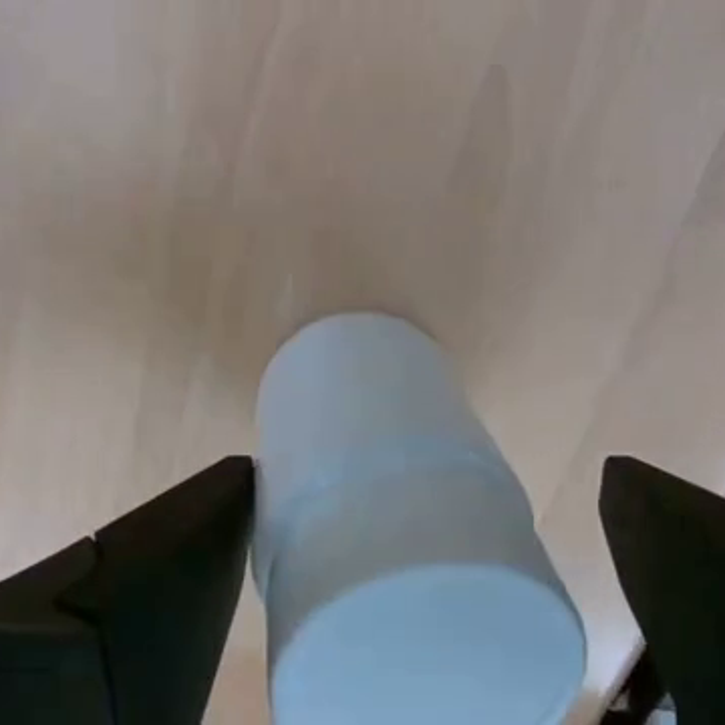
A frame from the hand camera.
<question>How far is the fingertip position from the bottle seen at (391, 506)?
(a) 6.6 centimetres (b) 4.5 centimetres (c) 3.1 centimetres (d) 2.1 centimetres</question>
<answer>(c)</answer>
